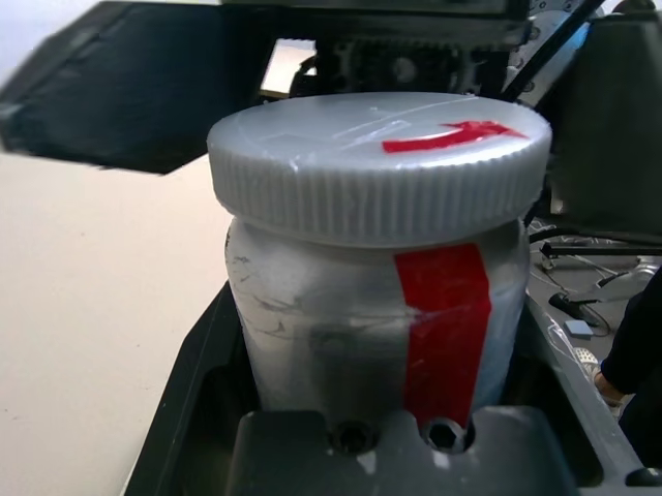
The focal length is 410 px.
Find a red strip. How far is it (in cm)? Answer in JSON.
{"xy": [445, 283], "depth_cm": 6.7}
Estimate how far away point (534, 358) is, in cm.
7.9
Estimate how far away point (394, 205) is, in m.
0.061
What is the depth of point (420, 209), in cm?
6.2
